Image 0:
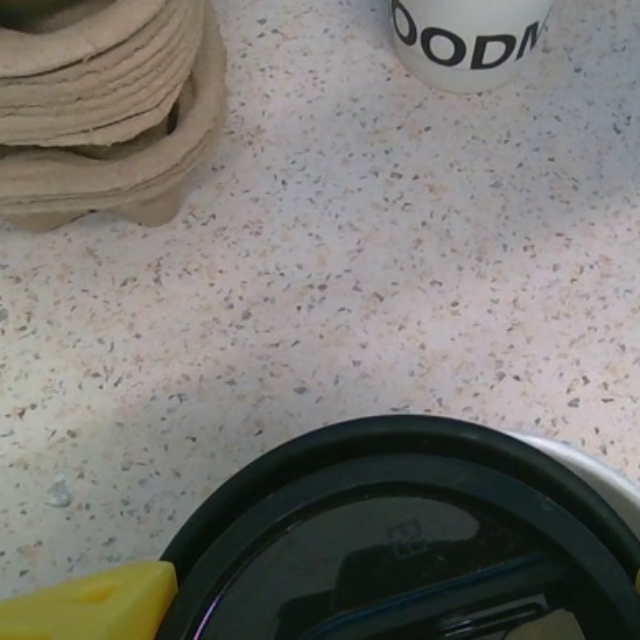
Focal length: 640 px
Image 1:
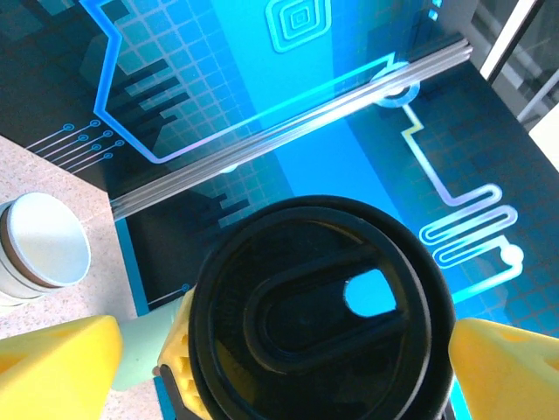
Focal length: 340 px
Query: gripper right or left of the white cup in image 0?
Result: Left
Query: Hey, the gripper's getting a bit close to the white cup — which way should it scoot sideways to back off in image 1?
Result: Right
